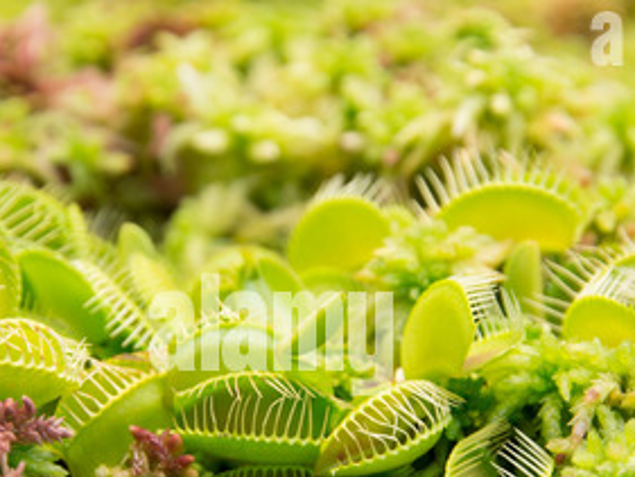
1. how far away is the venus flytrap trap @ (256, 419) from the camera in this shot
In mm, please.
200 millimeters.
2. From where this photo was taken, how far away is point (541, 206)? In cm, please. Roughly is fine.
23 centimeters.
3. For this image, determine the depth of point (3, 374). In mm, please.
192 millimeters.
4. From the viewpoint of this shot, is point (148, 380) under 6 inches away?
Nope.
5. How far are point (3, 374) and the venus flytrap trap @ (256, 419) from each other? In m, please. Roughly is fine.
0.04 meters.
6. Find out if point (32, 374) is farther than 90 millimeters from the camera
Yep.
